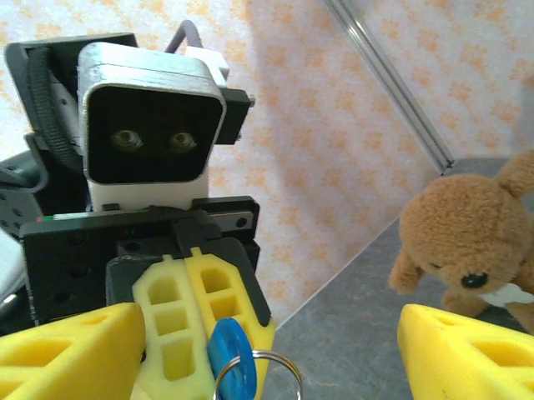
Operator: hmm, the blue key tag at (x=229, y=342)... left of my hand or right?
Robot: Left for the blue key tag at (x=229, y=342).
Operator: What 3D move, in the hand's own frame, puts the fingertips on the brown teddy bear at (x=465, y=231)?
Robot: The gripper should go 0.181 meters to the right, 0.087 meters down and 0.188 meters forward.
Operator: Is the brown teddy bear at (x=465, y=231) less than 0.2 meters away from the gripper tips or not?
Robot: No.
